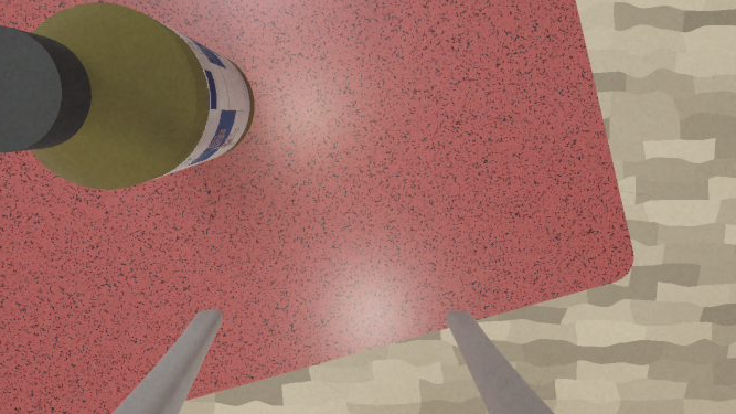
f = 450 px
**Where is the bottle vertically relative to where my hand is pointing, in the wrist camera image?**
64 millimeters up.

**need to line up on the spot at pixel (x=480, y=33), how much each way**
85 millimeters to the right, 102 millimeters up.

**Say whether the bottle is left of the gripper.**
Yes.

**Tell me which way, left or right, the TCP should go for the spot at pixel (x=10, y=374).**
Left.

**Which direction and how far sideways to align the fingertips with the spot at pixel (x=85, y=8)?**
81 millimeters to the left.

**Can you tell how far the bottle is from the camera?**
127 millimeters.

